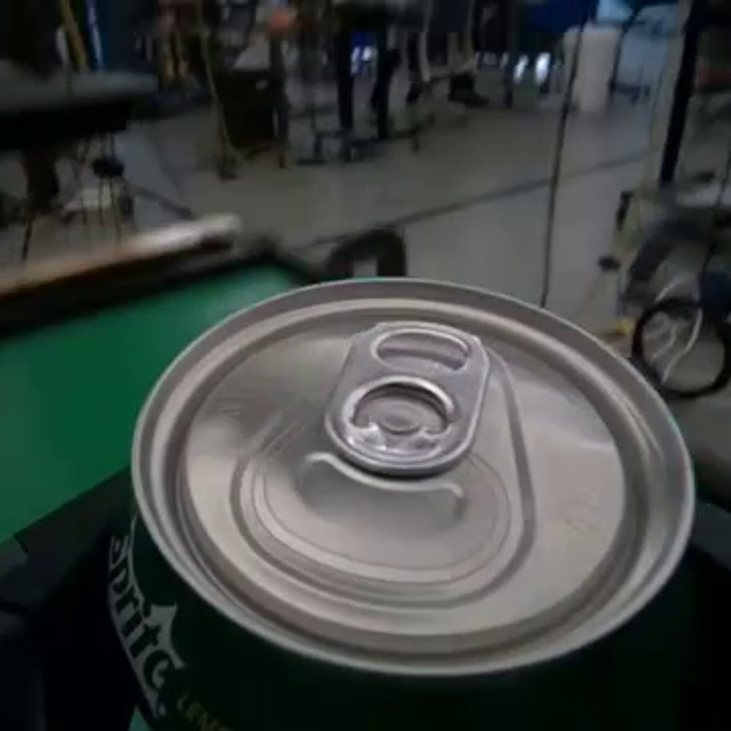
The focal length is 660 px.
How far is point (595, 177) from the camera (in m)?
3.800
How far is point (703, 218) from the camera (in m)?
2.895
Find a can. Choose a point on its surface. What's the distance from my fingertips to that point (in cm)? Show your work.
Where the fingertips would meet: pixel (358, 480), depth: about 10.9 cm
Can: pixel (394, 551), depth: about 6.4 cm
Forward = object depth - fingertip depth = 6.4 - 10.9 = -4.5 cm
Right of the fingertips: about -0.1 cm
Down from the fingertips: about -0.1 cm
Straight-line distance = sqrt(forward^2 + right^2 + down^2) = sqrt((-4.5)^2 + (-0.1)^2 + (-0.1)^2) = 4.5 cm
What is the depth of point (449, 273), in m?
2.797
